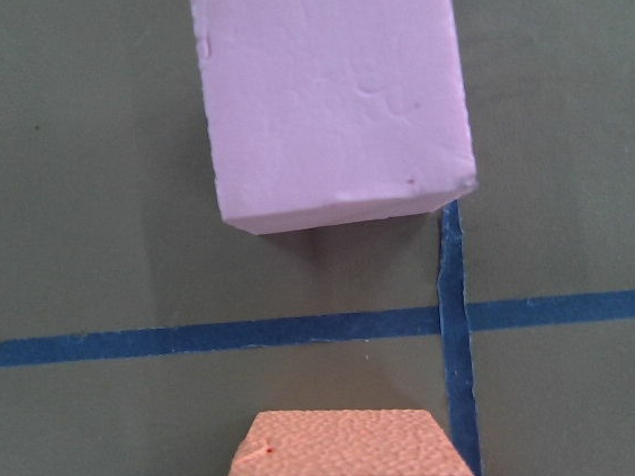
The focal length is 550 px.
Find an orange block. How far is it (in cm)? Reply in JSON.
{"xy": [352, 470], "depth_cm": 11.5}
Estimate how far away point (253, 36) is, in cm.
11.7
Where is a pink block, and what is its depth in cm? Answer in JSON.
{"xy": [329, 105], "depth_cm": 11.6}
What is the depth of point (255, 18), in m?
0.117
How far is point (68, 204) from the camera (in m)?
0.177
